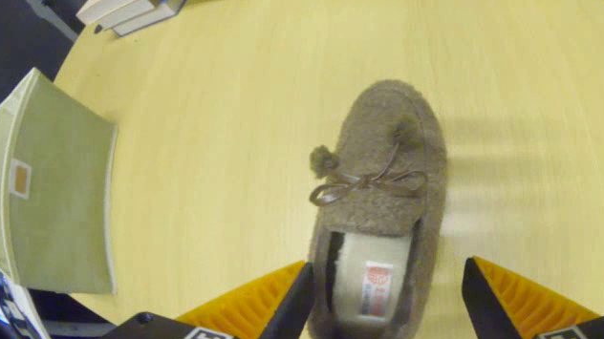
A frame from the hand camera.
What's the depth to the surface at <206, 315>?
~10.9 cm
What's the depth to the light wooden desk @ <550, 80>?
~22.3 cm
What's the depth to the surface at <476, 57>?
~25.8 cm
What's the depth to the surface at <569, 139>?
~20.0 cm
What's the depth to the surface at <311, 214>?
~26.3 cm
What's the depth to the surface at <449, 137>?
~24.2 cm
